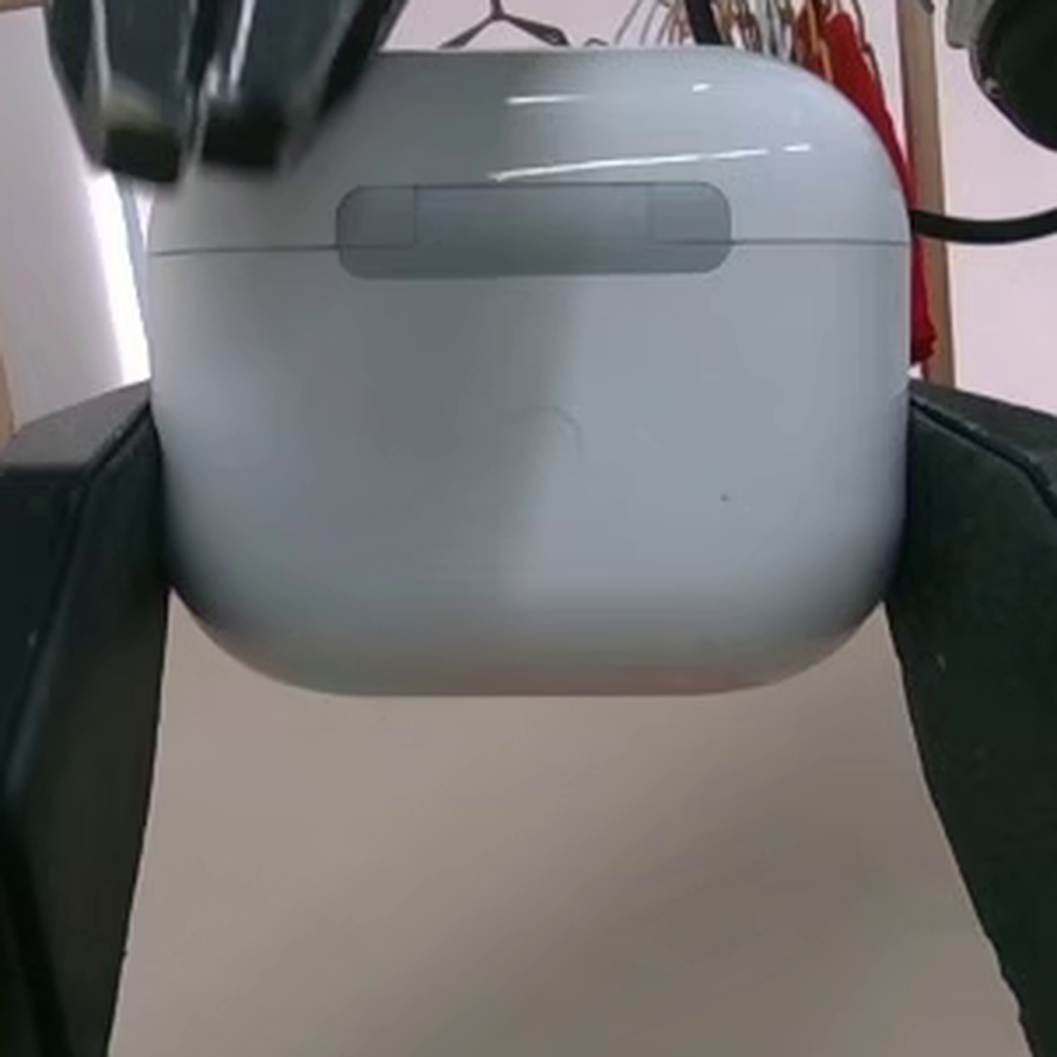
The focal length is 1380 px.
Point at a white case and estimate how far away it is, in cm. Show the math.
Location: (530, 383)
Edges: (155, 370), (904, 370)
Size in the image = 904 - 155 = 749 px
Actual size ~ 4.8 cm
Depth = focal length * actual size / size in the image = 1380 * 4.8 / 749 = 8.8 cm
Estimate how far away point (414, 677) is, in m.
0.090
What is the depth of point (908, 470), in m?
0.091
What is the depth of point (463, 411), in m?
0.087
